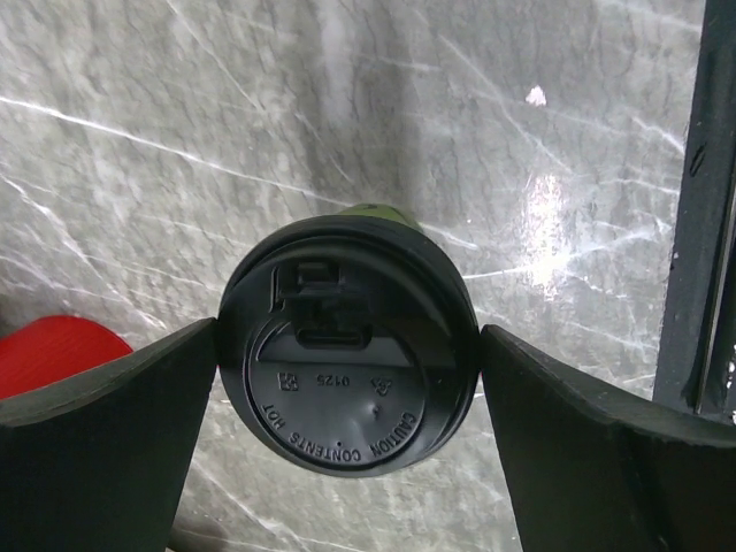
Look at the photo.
the red cup at pixel (58, 347) vs the black lid at pixel (349, 370) closest: the black lid
estimated width of the black lid at pixel (349, 370): 8.0 cm
